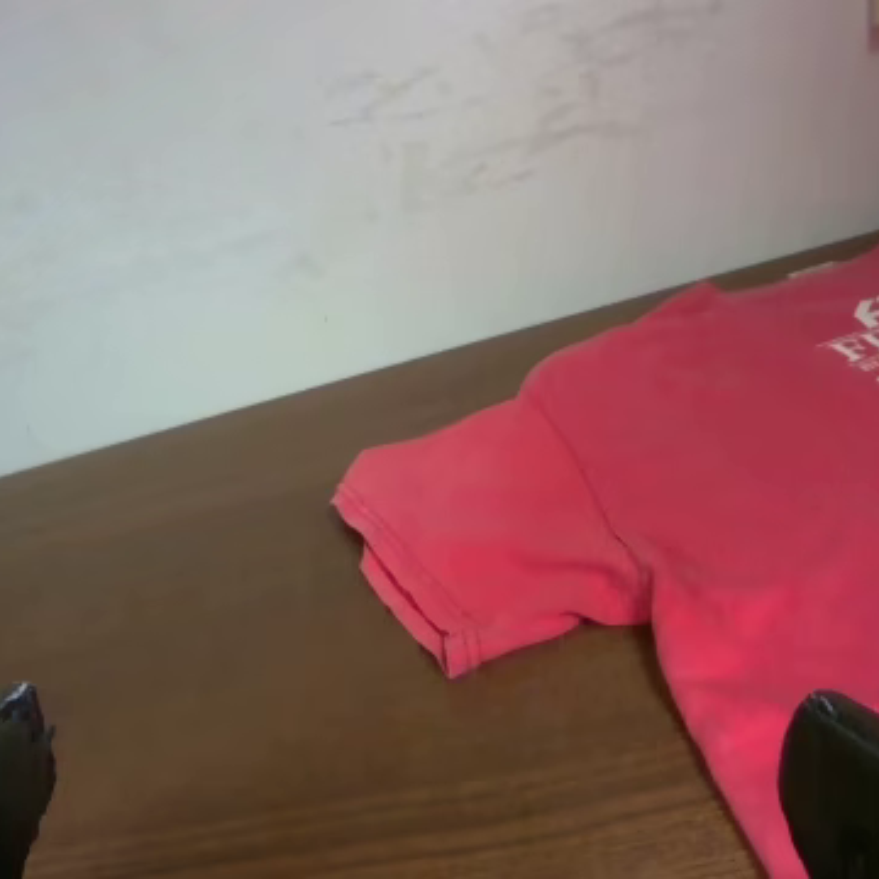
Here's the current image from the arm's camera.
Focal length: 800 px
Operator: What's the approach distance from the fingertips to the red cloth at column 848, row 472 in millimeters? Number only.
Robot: 258
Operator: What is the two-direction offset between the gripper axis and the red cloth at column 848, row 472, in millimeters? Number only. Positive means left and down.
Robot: [-200, 97]
